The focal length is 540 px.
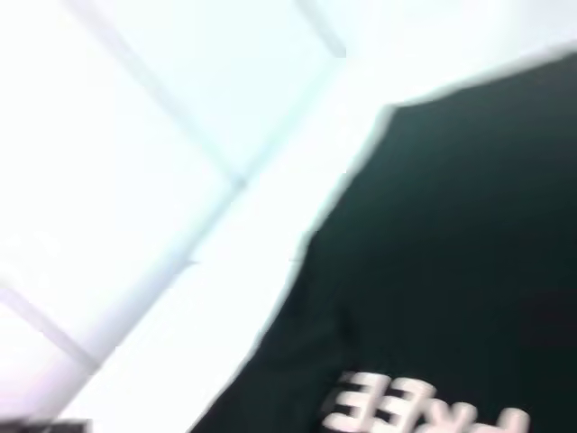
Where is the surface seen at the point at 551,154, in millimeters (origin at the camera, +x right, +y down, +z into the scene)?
(249, -61, 533)

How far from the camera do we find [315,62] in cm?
112.6

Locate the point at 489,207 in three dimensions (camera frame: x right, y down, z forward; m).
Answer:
(0.189, -0.011, 0.530)

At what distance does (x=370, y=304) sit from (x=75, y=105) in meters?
0.578

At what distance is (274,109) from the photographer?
3.487 feet

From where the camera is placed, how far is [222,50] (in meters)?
0.998

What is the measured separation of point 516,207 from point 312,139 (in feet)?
1.804

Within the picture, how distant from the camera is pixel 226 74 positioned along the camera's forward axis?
1.002m

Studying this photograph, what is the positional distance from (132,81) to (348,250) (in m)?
0.497

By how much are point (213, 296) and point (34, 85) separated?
411mm

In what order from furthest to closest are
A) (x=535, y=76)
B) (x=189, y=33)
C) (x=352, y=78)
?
(x=352, y=78), (x=189, y=33), (x=535, y=76)

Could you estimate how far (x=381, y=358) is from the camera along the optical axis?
0.462 m

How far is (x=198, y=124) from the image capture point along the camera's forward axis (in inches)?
38.02

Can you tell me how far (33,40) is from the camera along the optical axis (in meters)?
0.815

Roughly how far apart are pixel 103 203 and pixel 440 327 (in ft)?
1.983

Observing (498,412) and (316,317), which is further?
(316,317)

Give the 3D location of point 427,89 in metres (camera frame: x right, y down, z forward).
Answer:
(0.206, -0.197, 0.843)

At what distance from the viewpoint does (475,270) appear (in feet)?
1.561

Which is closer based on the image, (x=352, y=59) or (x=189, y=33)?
(x=189, y=33)

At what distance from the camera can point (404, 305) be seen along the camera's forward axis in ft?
1.630

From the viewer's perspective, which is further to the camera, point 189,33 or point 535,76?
point 189,33

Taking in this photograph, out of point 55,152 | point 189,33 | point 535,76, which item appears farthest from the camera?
point 189,33

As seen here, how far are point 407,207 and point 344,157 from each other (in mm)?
249
